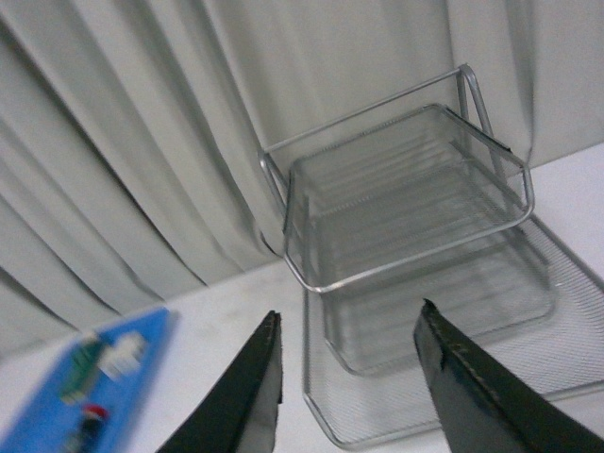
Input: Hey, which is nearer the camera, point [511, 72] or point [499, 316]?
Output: point [499, 316]
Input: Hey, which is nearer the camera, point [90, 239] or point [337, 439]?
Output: point [337, 439]
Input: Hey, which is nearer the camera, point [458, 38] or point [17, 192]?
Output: point [458, 38]
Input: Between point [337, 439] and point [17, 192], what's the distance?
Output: 69.5 centimetres
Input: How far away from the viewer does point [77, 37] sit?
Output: 54.3 centimetres
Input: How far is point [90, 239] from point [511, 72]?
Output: 79.6 centimetres
